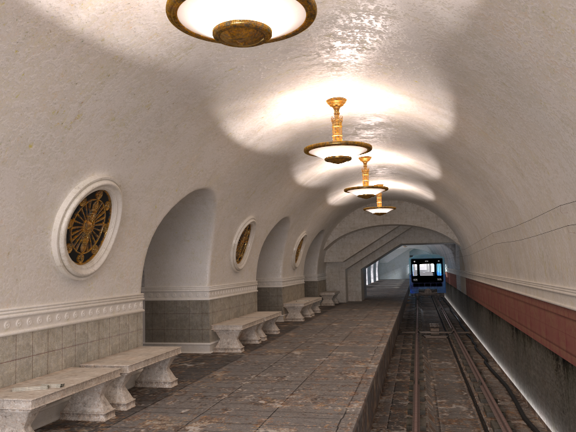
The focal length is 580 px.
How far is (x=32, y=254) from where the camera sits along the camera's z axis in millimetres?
5805

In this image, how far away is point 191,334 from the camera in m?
10.8

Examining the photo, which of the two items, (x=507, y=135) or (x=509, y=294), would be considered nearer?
(x=507, y=135)

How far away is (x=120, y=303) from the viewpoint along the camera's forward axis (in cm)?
757

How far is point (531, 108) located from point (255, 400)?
4.36 m

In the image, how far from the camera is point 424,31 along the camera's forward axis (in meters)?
5.56

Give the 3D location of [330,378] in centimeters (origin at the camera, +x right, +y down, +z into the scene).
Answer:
(58, 225, 805)

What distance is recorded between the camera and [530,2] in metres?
4.02

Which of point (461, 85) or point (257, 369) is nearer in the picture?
point (461, 85)

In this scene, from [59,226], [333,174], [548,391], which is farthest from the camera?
[333,174]

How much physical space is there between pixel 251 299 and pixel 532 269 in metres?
6.49

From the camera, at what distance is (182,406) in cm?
661

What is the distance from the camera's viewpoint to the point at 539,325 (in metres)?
9.00

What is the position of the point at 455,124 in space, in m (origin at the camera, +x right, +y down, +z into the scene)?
(2.35, -1.29, 8.24)

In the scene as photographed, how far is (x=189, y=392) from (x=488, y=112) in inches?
196

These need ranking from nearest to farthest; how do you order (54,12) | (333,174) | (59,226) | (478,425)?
(54,12)
(59,226)
(478,425)
(333,174)

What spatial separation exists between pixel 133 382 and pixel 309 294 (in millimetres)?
14967

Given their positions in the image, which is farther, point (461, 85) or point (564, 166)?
point (461, 85)

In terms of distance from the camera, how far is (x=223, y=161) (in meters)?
9.22

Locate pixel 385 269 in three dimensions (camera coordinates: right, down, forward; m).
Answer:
(9.95, 5.42, 59.68)

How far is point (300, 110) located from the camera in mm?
8947

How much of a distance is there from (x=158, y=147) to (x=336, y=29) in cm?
267

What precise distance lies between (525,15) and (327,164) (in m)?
9.16
